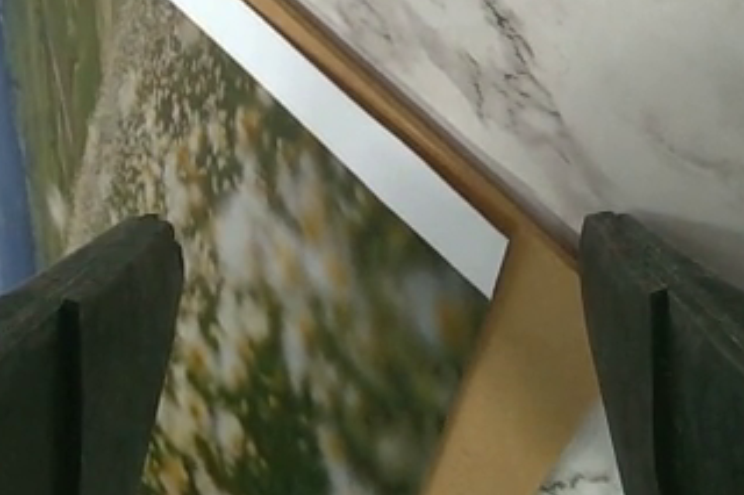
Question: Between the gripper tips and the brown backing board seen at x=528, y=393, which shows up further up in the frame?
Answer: the gripper tips

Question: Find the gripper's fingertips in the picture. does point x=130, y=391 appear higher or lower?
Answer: lower

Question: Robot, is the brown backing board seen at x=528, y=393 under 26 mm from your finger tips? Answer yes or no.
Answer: no

